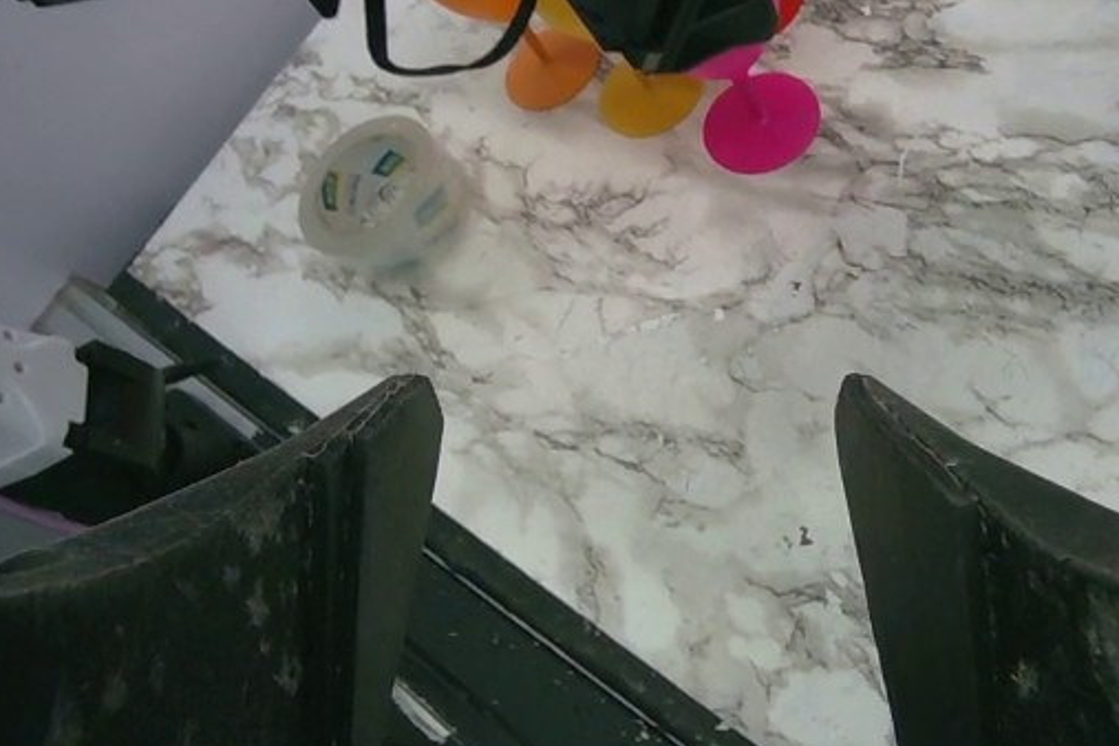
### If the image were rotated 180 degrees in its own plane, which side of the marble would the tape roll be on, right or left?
right

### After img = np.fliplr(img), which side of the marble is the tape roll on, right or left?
right

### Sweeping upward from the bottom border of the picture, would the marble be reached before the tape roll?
yes

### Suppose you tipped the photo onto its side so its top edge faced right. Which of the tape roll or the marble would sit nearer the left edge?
the marble

